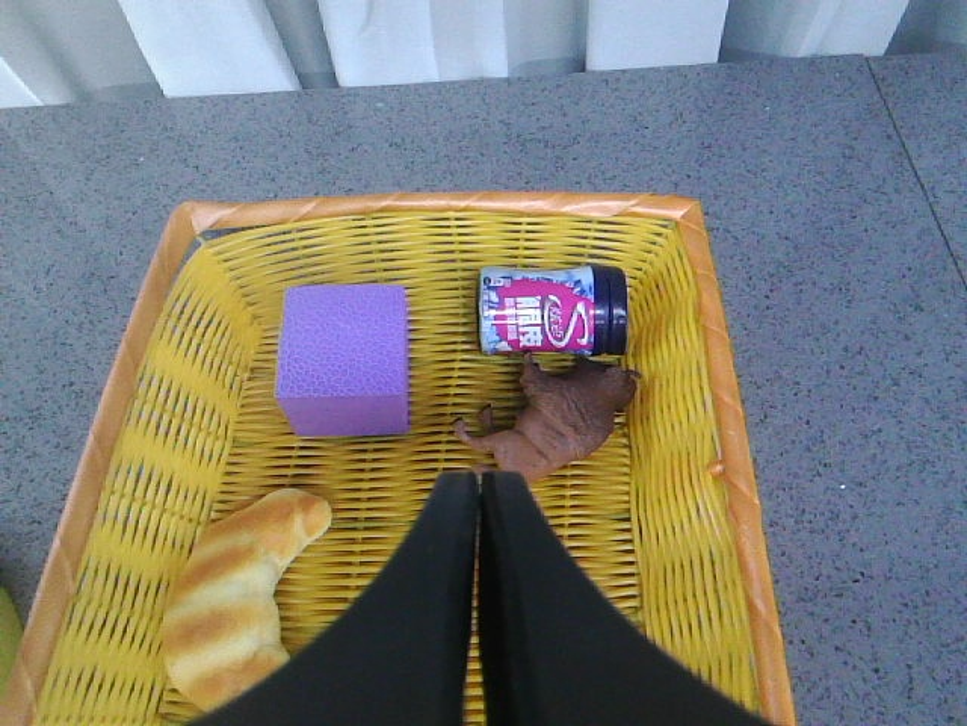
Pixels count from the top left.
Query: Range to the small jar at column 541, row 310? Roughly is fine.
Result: 39 centimetres
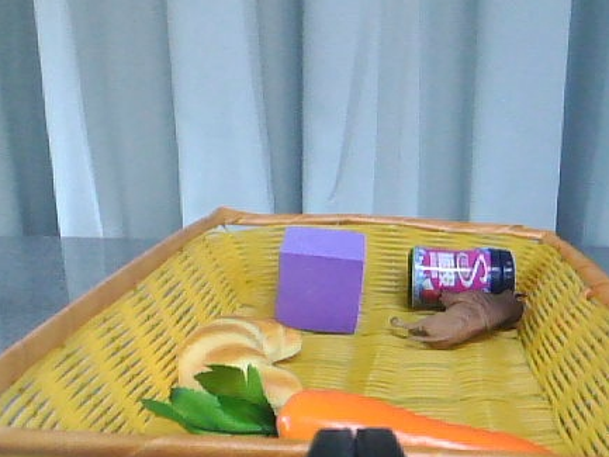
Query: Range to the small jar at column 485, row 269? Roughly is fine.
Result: 52 centimetres
